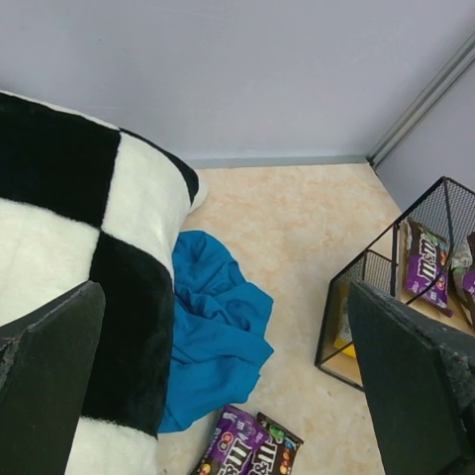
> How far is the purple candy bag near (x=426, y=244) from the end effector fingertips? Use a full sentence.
The purple candy bag near (x=426, y=244) is located 17.4 inches from the end effector's fingertips.
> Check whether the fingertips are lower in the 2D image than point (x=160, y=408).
No.
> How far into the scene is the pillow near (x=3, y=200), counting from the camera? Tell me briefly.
From the lens, the pillow is about 13.3 inches away.
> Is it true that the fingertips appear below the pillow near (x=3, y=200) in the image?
Yes.
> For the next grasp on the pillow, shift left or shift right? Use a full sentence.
Relative to the gripper, the pillow is on the left.
